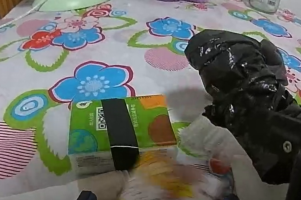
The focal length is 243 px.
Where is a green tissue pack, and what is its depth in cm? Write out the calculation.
Pixel: (115, 130)
Endpoints: (68, 140), (172, 128)
Span in pixels = √((172 − 68)² + (140 − 128)²) = 105 px
Physical span ≈ 7.1 cm
Depth = focal length × physical span / span in pixels = 243 × 7.1 / 105 = 16.4 cm
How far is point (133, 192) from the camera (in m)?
0.118
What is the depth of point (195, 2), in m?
0.460
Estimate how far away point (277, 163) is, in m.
0.111
